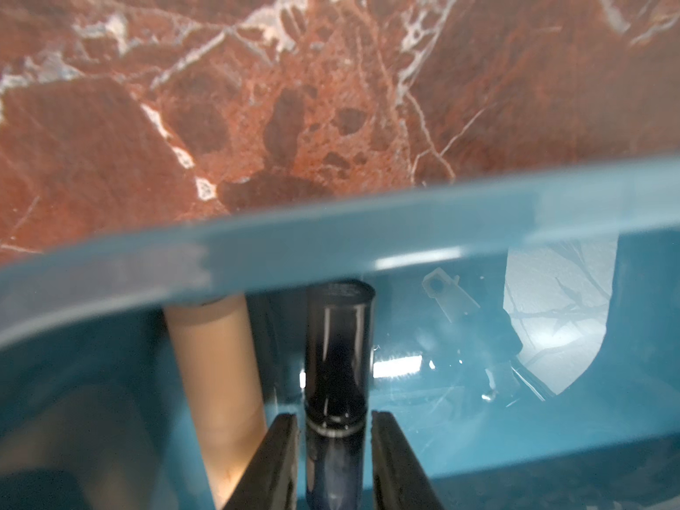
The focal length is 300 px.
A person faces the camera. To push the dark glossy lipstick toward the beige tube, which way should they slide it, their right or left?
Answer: right
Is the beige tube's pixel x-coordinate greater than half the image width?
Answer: no
